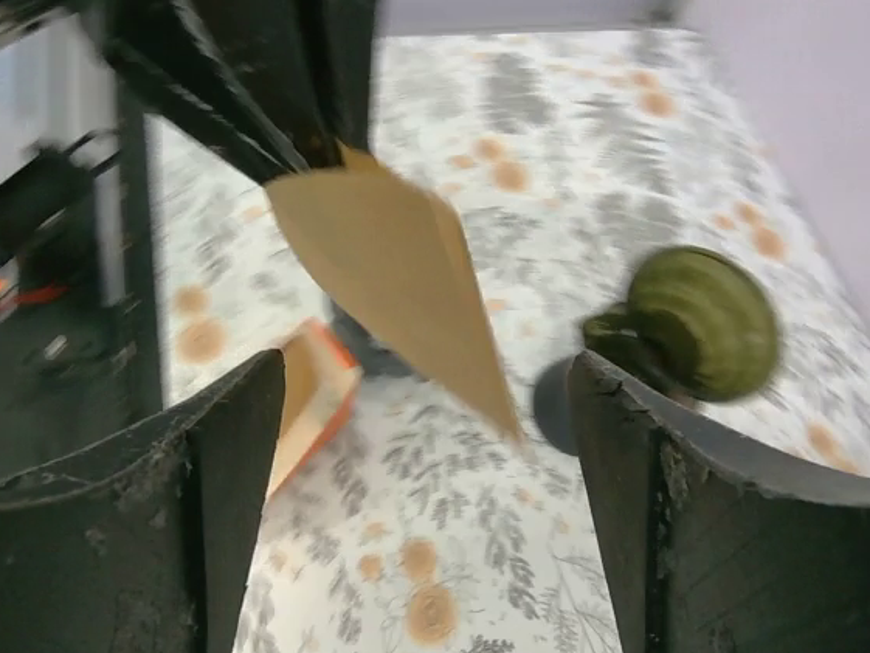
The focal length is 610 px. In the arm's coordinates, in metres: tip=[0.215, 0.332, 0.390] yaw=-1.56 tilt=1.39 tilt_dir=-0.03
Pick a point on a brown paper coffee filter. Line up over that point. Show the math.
Brown paper coffee filter: at (379, 241)
Where the gripper would land: (342, 545)
Error right in the picture: about -0.014 m (measured parallel to the ground, though from here the point appears right of the landing spot)
Error up in the picture: about 0.028 m
Picture right, in the arm's axes = (cos(yaw), sin(yaw)) = (cos(-1.56), sin(-1.56)) = (0.011, -1.000)
Picture up, in the arm's axes = (-sin(yaw), cos(yaw)) = (1.000, 0.011)
Move = error right * picture right + error up * picture up = -0.014 * (0.011, -1.000) + 0.028 * (1.000, 0.011) = (0.028, 0.014) m
Goal = tip + move = (0.215, 0.332) + (0.028, 0.014) = (0.243, 0.346) m
Length of the move = sqrt(0.028^2 + 0.014^2) = 0.031 m
Lined up before the move (within 0.02 m)? 0.031 >= 0.02, so no
